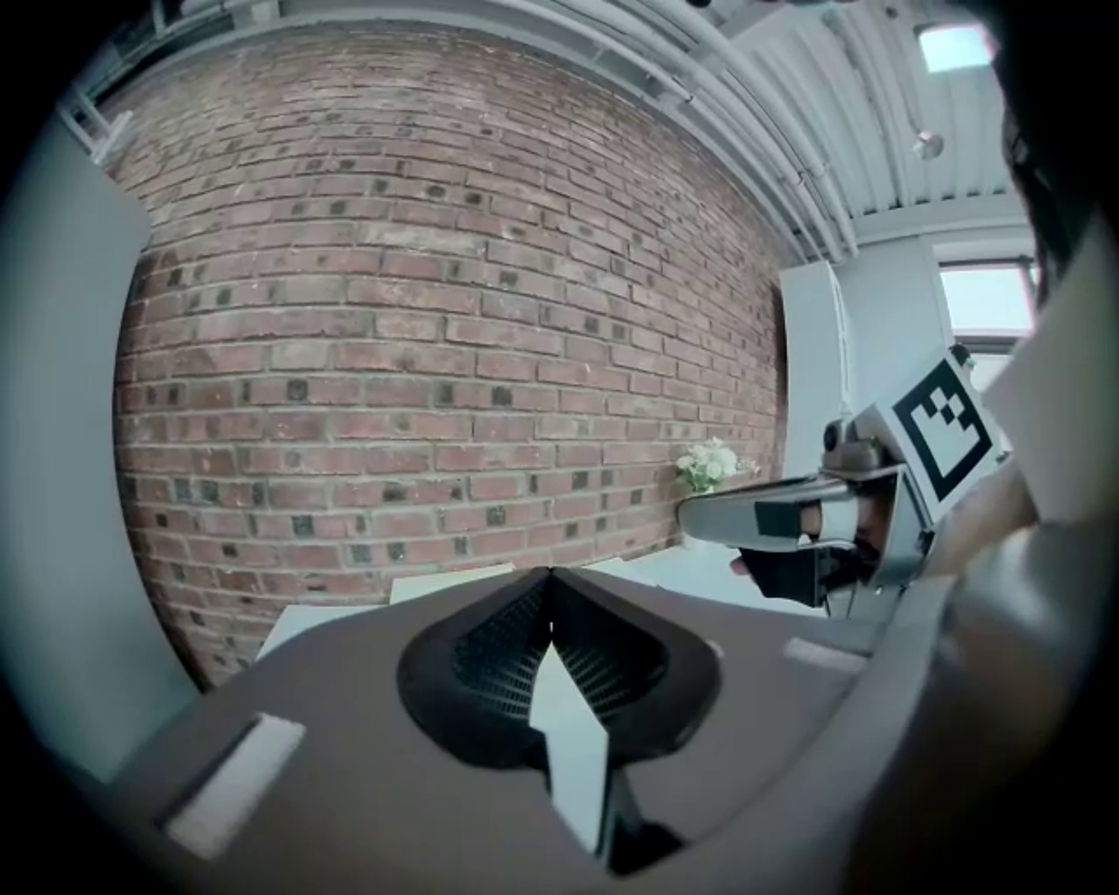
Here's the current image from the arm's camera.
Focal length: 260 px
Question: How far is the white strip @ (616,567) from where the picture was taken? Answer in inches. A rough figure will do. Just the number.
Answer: 24

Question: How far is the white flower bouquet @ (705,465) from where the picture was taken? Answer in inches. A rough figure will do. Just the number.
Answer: 24

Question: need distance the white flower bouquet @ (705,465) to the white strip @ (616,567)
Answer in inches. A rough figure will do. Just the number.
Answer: 14

